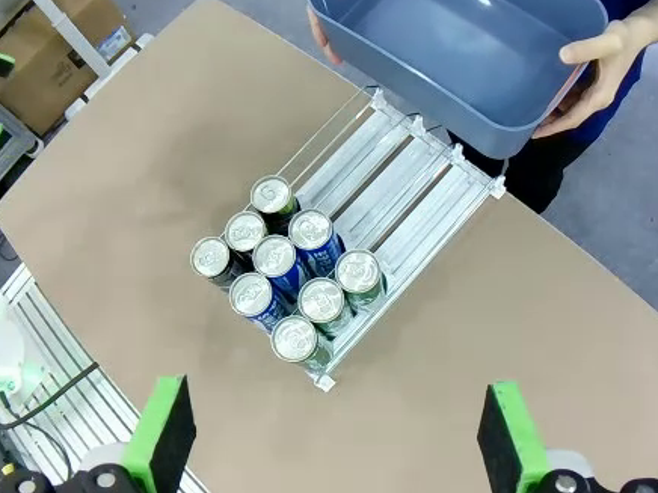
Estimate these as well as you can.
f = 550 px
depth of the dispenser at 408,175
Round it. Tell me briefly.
Around 78 cm.
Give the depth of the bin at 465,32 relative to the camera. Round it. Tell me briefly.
Estimated at 59 cm.
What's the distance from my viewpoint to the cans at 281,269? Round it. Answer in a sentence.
I'd say 62 cm.
